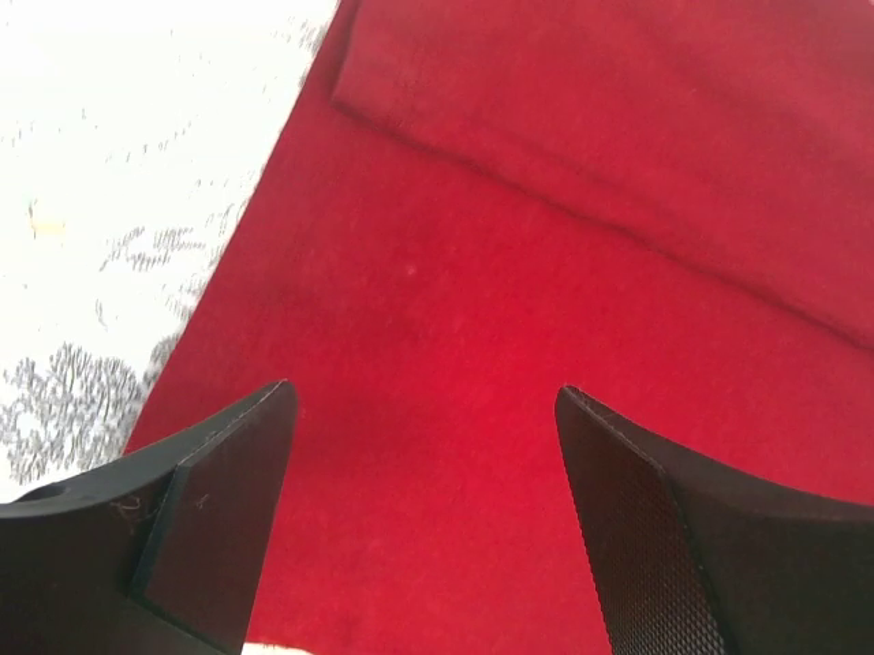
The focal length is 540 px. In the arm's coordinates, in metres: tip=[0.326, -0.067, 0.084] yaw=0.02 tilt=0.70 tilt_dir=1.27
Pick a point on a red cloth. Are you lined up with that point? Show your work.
Red cloth: at (426, 299)
Where the gripper would land if it went straight down: (379, 342)
Gap right in the picture ≈ 0.019 m
Gap up in the picture ≈ 0.017 m
Picture right, in the arm's axes = (cos(yaw), sin(yaw)) = (cos(0.02), sin(0.02)) = (1.000, 0.020)
Picture up, in the arm's axes = (-sin(yaw), cos(yaw)) = (-0.020, 1.000)
Move = gap right × picture right + gap up × picture up = 0.019 × (1.000, 0.020) + 0.017 × (-0.020, 1.000) = (0.019, 0.017) m
Goal = tip + move = (0.326, -0.067) + (0.019, 0.017) = (0.345, -0.050) m
Distance to move = √(0.019² + 0.017²) = 0.025 m
Lined up (within 0.02 m)? 0.025 ≥ 0.02, so no
